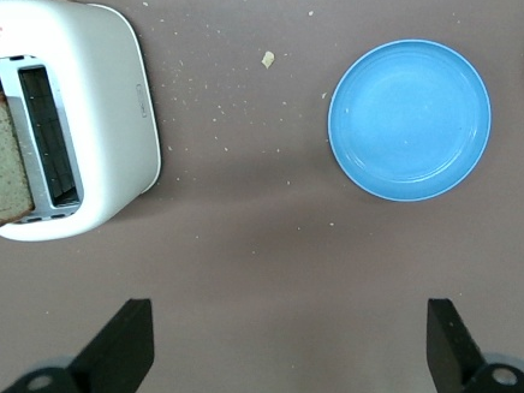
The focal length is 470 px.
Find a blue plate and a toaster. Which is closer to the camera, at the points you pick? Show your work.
Blue plate: pixel (409, 114), depth ≈ 57.8 cm
Toaster: pixel (65, 61), depth ≈ 40.4 cm
Compare the depths: 40.4 < 57.8
Answer: toaster
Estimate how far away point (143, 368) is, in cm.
14.1
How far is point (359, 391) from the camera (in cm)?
65.5
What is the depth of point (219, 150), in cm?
58.5
